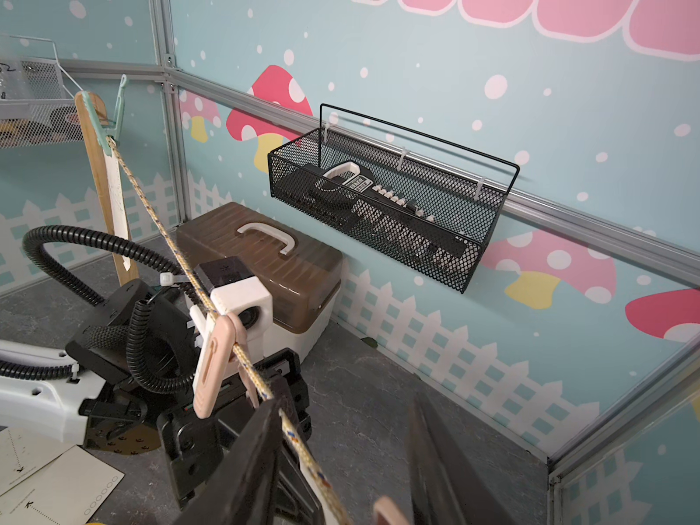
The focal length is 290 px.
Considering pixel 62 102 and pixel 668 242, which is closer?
pixel 668 242

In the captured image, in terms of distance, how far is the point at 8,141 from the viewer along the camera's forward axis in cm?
48.7

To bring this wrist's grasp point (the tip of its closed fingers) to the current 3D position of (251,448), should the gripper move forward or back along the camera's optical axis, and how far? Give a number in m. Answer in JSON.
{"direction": "back", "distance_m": 0.021}

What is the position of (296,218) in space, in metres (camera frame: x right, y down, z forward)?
(-0.141, -0.109, 0.763)

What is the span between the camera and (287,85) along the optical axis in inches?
24.81

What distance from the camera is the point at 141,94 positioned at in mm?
746

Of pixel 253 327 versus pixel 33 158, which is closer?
pixel 253 327

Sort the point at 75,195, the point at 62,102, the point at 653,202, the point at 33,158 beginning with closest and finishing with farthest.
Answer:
the point at 653,202 → the point at 62,102 → the point at 33,158 → the point at 75,195

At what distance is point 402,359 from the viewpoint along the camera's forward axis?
0.760m

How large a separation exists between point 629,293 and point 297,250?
1.841 feet

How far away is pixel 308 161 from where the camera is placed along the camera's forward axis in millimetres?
584

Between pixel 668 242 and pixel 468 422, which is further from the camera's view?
pixel 468 422

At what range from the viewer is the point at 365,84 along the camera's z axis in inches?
21.53

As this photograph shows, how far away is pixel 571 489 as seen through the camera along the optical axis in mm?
590

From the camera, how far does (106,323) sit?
0.772 feet

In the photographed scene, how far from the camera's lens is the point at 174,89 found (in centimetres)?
78.6

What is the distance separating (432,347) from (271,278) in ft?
1.349

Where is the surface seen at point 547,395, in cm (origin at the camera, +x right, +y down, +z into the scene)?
(39.2, 24.6, 60.6)

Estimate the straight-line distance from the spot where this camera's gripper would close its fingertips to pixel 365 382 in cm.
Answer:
59.9

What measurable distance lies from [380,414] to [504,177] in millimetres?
478

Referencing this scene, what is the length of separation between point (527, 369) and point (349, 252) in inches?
17.13

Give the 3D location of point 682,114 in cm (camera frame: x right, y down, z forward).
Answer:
(40.6, -16.9, 36.8)

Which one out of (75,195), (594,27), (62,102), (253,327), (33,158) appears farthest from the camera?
(75,195)

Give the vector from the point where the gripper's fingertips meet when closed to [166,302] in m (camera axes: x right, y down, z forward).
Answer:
(-0.144, -0.019, 0.133)

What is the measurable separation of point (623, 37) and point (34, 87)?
37.18 inches

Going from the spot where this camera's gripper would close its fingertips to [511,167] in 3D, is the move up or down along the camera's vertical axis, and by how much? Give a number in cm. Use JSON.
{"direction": "up", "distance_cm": 19.1}

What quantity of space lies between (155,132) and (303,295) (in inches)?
27.42
